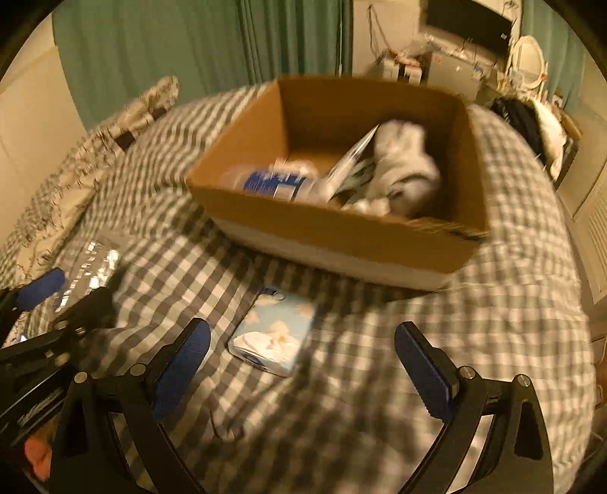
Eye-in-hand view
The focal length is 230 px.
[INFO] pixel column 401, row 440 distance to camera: 8.9cm
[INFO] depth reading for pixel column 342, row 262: 16.6cm
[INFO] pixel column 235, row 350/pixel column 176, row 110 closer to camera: Pixel column 235, row 350
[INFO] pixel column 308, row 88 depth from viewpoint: 21.7cm
